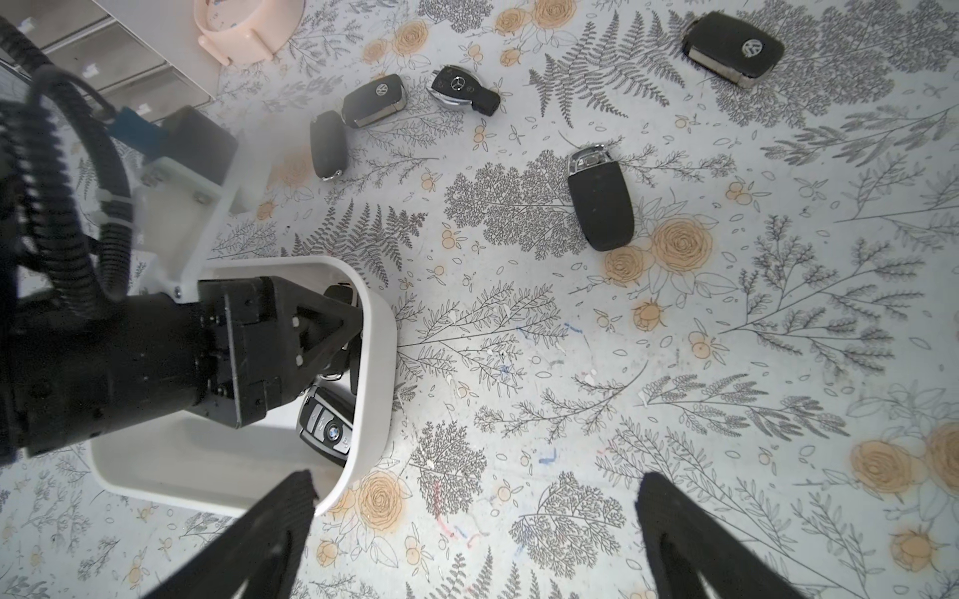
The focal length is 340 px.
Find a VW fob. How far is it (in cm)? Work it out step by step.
Position in the image: (734, 46)
Edge pixels: (690, 25), (771, 69)
Size in the image = sqrt((771 - 690)^2 + (69 - 25)^2) = 92 px
True size: about 6.8 cm
Distance = focal length * true size / size in the image = 340 * 6.8 / 92 = 25.1 cm
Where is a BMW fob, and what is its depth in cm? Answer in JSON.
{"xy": [327, 428], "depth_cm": 26.2}
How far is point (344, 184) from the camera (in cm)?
33.6
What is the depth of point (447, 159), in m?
0.311
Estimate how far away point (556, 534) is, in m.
0.227
